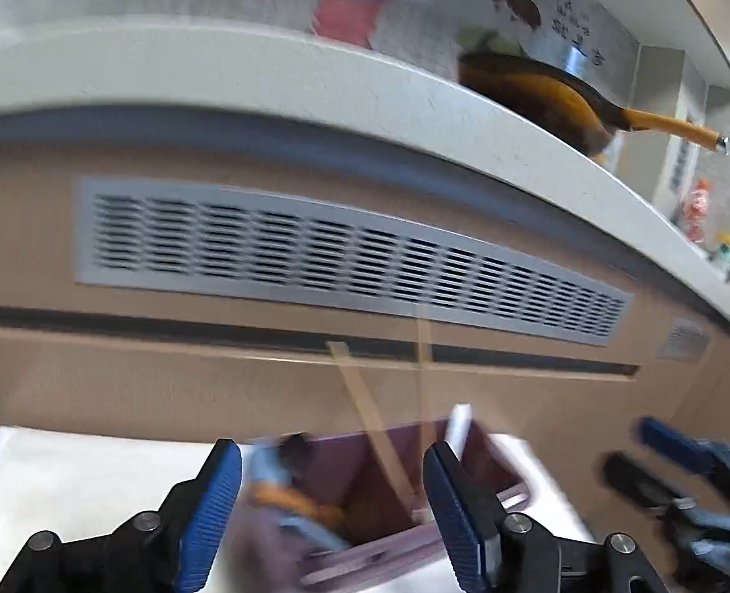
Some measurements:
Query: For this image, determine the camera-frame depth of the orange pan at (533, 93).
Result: 46.5 centimetres.
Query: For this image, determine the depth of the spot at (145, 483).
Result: 24.2 centimetres.
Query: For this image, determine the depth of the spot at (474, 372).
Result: 37.8 centimetres.
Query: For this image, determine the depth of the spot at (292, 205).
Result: 24.9 centimetres.
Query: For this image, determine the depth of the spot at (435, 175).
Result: 26.9 centimetres.
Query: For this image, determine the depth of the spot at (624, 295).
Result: 40.3 centimetres.
